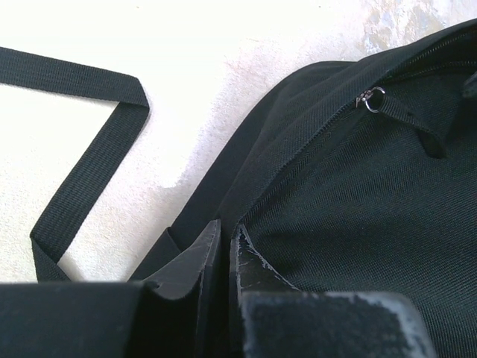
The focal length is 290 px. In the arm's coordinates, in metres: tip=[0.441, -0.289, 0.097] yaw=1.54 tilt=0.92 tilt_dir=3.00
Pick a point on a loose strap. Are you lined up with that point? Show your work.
Loose strap: pixel (89, 164)
Going straight down, the gripper lands at: (227, 229)
Offset right in the image ≈ -0.093 m
Offset up in the image ≈ 0.040 m
Image right, in the arm's axes = (cos(yaw), sin(yaw)) = (cos(1.54), sin(1.54)) = (0.031, 1.000)
Image up, in the arm's axes = (-sin(yaw), cos(yaw)) = (-1.000, 0.031)
Move = offset right × image right + offset up × image up = -0.093 × (0.031, 1.000) + 0.040 × (-1.000, 0.031) = (-0.043, -0.092) m
Goal = tip + move = (0.441, -0.289) + (-0.043, -0.092) = (0.398, -0.381) m
Distance to move = √((-0.043)² + (-0.092)²) = 0.102 m
Lined up (within 0.02 m)? 0.102 ≥ 0.02, so no
